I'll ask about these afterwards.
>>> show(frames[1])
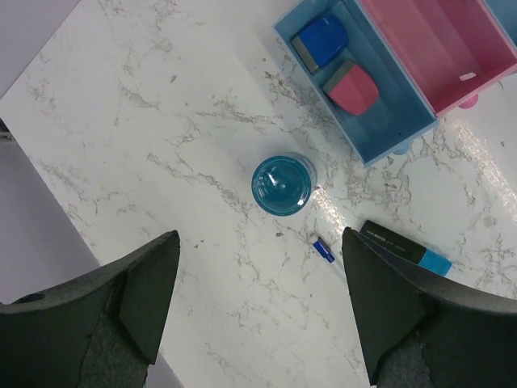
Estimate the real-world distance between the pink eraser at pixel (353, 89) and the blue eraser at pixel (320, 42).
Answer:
0.062 m
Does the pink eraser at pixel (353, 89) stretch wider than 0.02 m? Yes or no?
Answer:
Yes
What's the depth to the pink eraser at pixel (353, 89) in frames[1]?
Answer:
0.338 m
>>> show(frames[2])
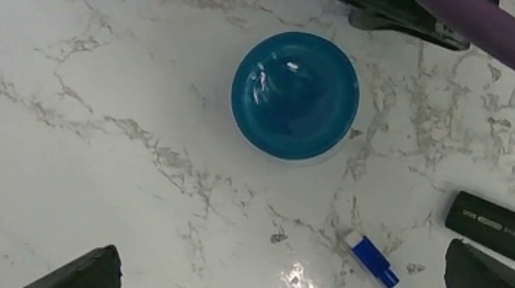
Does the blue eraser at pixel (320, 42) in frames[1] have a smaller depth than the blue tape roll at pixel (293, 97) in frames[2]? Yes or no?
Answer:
No
